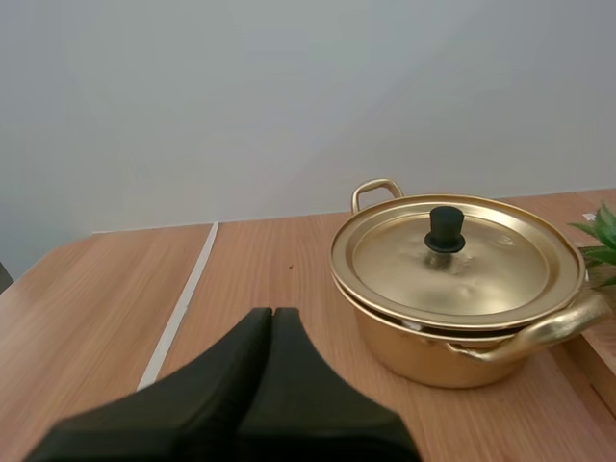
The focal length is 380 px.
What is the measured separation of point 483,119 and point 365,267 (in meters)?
0.28

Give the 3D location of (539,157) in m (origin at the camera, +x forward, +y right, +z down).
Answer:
(0.458, 0.277, -0.090)

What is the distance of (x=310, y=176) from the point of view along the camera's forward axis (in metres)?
0.47

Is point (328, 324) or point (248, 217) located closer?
point (328, 324)

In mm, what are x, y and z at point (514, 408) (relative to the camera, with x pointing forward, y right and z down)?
(237, 128, 115)

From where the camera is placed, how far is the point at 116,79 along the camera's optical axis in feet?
1.36

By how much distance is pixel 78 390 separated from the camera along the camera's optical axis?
284 mm

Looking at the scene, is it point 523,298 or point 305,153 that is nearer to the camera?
point 523,298

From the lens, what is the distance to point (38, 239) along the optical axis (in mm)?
522

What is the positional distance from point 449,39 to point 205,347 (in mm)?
390

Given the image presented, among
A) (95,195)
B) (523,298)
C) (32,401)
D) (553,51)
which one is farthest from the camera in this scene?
(95,195)

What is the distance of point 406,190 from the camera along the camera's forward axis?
48.1 cm

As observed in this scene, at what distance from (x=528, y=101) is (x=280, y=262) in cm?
33.7

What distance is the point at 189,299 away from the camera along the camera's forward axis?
1.206 ft

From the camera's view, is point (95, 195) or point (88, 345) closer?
point (88, 345)

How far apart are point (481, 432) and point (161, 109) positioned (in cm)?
43.5

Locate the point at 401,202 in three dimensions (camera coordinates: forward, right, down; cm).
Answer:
(34.4, 8.0, -2.5)

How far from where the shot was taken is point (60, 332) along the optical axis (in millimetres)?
343

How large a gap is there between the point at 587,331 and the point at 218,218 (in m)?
0.41

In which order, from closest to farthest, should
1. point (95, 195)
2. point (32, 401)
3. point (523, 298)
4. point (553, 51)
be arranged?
1. point (523, 298)
2. point (32, 401)
3. point (553, 51)
4. point (95, 195)

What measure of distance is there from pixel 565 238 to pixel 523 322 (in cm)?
10.2

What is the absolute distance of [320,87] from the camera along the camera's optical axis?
41.9 centimetres

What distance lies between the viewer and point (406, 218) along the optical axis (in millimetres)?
326
